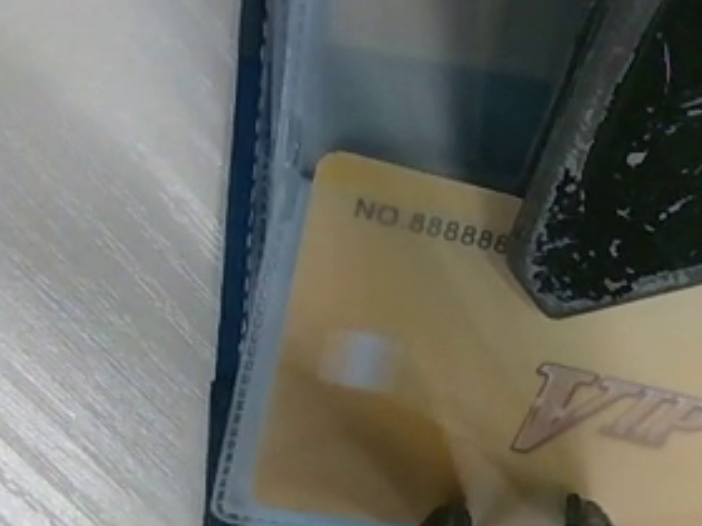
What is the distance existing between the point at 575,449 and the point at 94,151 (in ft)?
0.250

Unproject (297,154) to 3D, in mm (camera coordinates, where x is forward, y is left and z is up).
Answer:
(129, 6, 13)

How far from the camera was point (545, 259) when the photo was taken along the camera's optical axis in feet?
0.390

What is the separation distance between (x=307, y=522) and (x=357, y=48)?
6.6 centimetres

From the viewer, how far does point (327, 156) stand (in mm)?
127

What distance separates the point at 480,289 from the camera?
12.9cm

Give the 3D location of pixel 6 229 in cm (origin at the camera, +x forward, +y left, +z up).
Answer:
(13.4, 4.3, 0.4)

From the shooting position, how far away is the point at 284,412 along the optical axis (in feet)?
0.447

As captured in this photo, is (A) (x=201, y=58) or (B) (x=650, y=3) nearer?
(B) (x=650, y=3)

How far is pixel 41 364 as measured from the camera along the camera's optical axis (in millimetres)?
139

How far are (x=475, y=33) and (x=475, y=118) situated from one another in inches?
0.41

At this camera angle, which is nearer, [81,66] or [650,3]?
[650,3]

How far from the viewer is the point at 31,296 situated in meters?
0.136

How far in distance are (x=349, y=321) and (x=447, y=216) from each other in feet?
0.063

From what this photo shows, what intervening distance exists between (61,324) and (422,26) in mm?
61

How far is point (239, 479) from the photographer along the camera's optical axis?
0.462 ft

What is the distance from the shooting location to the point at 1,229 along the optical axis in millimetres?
134

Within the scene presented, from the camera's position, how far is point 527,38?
0.416ft

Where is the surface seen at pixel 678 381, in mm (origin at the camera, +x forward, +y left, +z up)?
(135, -47, -17)

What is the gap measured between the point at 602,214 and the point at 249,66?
0.049 m

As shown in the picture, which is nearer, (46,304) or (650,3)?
(650,3)
